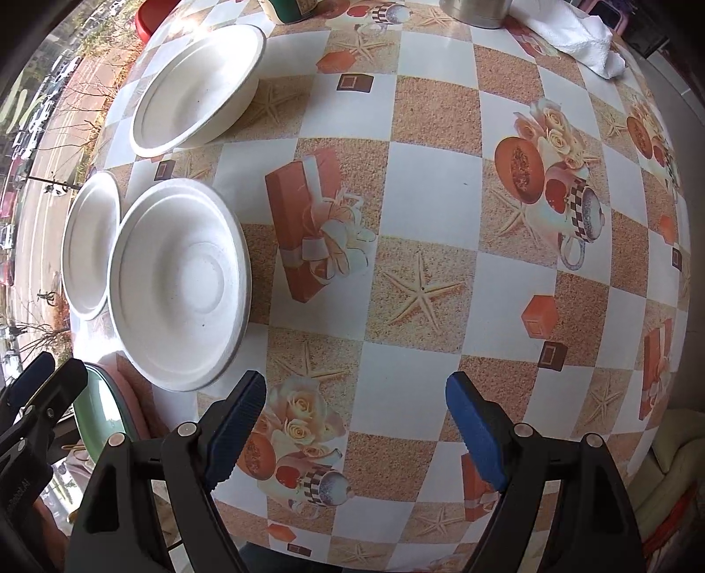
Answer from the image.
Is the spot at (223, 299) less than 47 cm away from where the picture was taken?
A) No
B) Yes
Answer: B
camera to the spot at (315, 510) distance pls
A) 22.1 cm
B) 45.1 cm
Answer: A
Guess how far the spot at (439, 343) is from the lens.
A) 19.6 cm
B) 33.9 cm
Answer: A
